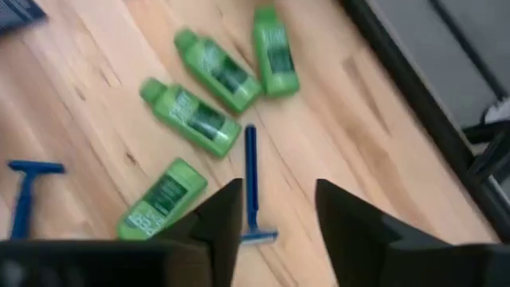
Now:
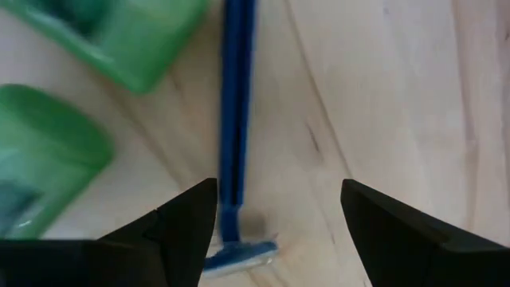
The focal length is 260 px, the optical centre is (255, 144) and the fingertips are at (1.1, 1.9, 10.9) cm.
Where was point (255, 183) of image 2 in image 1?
[263, 197]
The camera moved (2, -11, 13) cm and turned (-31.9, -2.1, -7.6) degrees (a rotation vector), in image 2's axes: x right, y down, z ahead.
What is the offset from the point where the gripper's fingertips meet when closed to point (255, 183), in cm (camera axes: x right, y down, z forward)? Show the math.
Match in image 1: (263, 197)
Lens distortion: small
Without the rotation = (263, 197) rotated by (31.9, 2.1, 7.6) degrees = (276, 49)
Disparity in y = 49 - 183 = -134 px
Pixels from centre = 49 - 144 = -95 px
Depth = (focal length * move down - pixels from centre * move ahead) / disparity = (260 * (-11) - (-95) * 13) / (-134) = (-2860 - (-1235)) / (-134) = -1625 / (-134) = 12.1 cm
Right of the camera = (x - centre x) * depth / focal length = (255 - 255) * 12.1 / 260 = 0.0 cm
Down from the camera = (y - centre y) * depth / focal length = (183 - 144) * 12.1 / 260 = 1.8 cm
Offset = (right, down, depth) - fingertips = (0.0, 1.8, 12.1) - (1.1, 1.9, 10.9) = (-1.1, -0.1, 1.2) cm
Between the fingers? maybe
